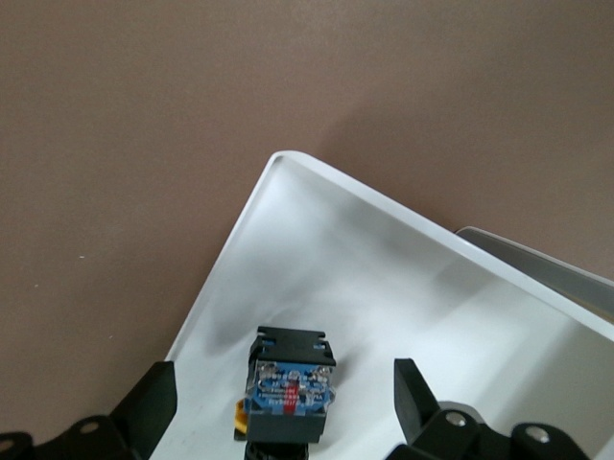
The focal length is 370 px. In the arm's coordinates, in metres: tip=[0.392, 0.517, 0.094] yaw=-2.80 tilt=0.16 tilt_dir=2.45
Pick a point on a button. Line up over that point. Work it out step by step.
Button: pixel (291, 387)
Spot straight below the gripper: (284, 366)
Error right in the picture ≈ 0.002 m
Error up in the picture ≈ -0.001 m
Picture right, in the arm's axes = (cos(yaw), sin(yaw)) = (cos(-2.80), sin(-2.80)) = (-0.942, -0.335)
Picture up, in the arm's axes = (-sin(yaw), cos(yaw)) = (0.335, -0.942)
Move = error right · picture right + error up · picture up = 0.002 · (-0.942, -0.335) + (-0.001) · (0.335, -0.942) = (-0.002, 0.000) m
New position = tip + move = (0.392, 0.517) + (-0.002, 0.000) = (0.390, 0.517) m
Distance to move = √((-0.002)² + 0.000²) = 0.002 m
Lined up before the move (within 0.02 m)? 0.002 < 0.02, so yes
